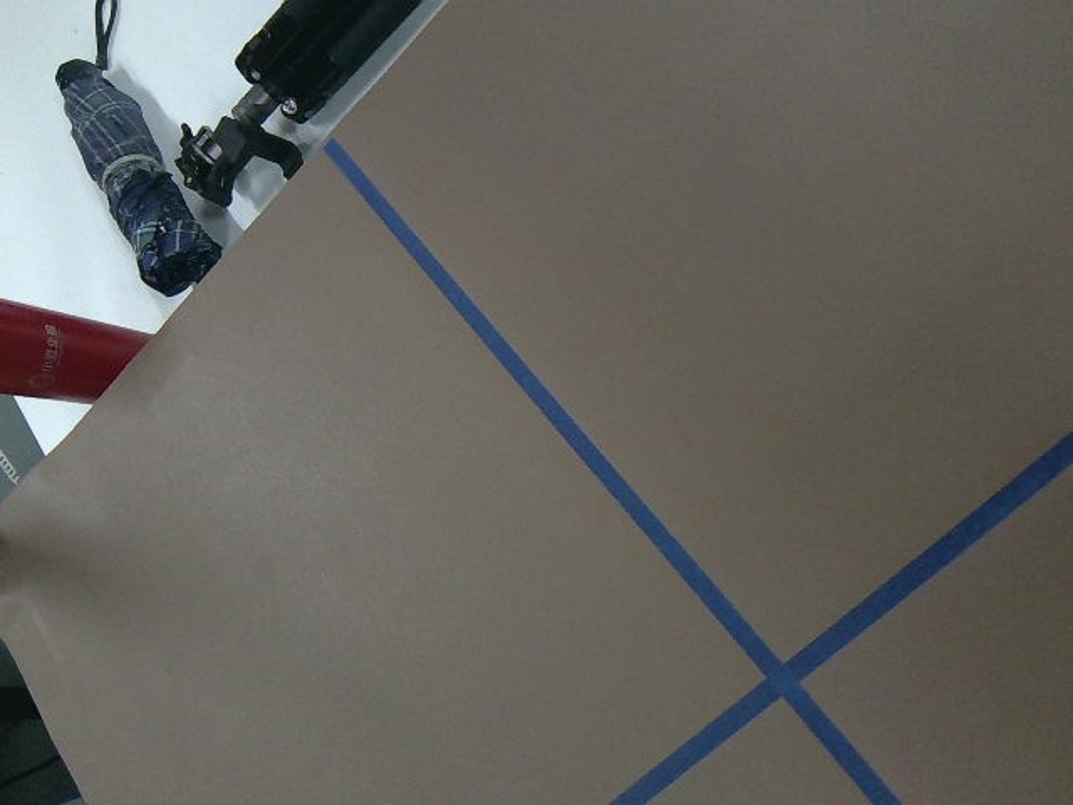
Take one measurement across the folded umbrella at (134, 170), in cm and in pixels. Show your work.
Physical span ~ 5.5 cm
Edge pixels: (100, 190), (161, 155)
Span in the image = sqrt((161 - 100)**2 + (190 - 155)**2) = 70 px
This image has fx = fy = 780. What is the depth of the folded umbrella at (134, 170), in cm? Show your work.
Depth = focal length * physical span / span in the image = 780 * 5.5 / 70 = 61.3 cm
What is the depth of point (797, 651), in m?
0.362
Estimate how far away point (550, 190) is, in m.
0.430
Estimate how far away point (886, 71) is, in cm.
37.4
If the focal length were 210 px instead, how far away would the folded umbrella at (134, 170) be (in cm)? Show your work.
Depth = focal length * physical span / span in the image = 210 * 5.5 / 70 = 16.5 cm
